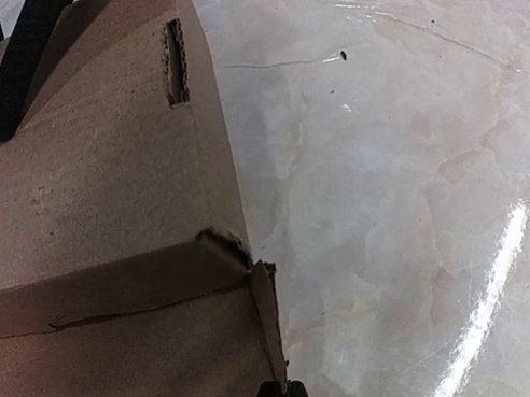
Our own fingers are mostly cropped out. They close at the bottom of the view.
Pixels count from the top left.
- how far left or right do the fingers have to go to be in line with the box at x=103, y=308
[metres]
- It's 0.052 metres left.
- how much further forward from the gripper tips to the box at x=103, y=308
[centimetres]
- 1.7 centimetres or so.
